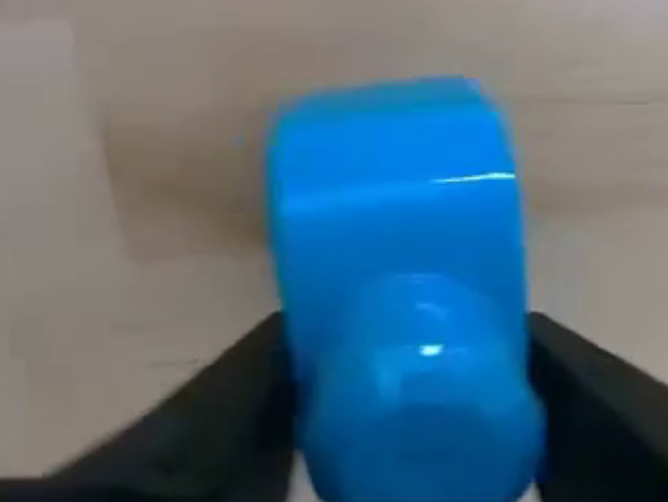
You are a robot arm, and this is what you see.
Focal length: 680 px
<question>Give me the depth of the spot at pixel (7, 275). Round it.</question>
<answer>approx. 13 cm</answer>
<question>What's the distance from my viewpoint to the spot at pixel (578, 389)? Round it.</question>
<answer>approx. 8 cm</answer>
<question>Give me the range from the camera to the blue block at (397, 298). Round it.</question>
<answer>approx. 8 cm</answer>
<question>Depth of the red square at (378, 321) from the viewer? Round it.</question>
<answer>not in view</answer>
